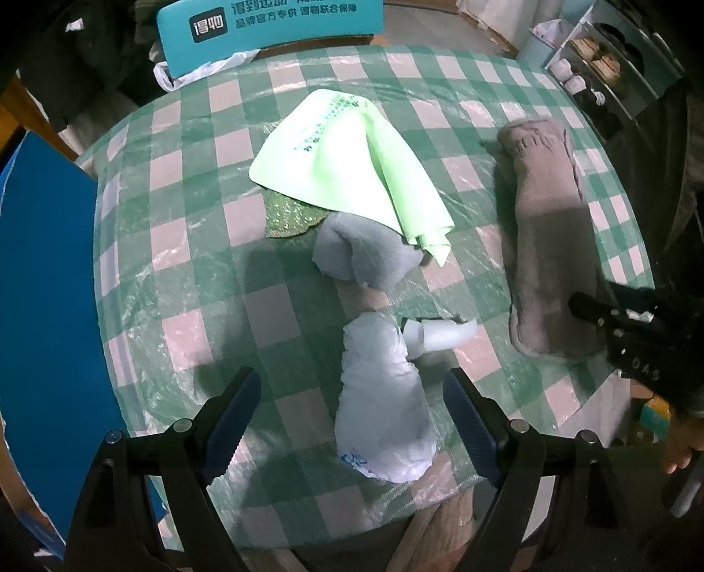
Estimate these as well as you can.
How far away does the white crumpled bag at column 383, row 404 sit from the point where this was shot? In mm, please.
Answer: 122 mm
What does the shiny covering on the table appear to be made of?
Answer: Plastic
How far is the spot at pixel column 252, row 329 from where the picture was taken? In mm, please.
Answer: 162 mm
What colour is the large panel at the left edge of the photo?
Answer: Blue
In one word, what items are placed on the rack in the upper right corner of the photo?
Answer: Shoes
